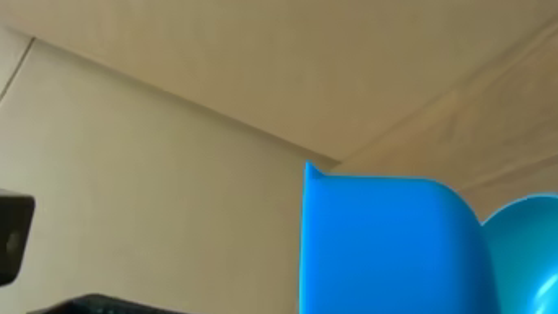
Input: Not the pixel distance, the real one: how far is the spot at [34, 74] from the spot at [202, 191] (cm)?
Output: 39.2 centimeters.
Input: What's the 3D distance the spot at [121, 100] to the spot at [374, 56] (cm)?
Output: 57.4 centimeters.
Input: How much is the distance from the spot at [246, 252] to the spot at [418, 306] (cm)?
Output: 95.9 centimeters.
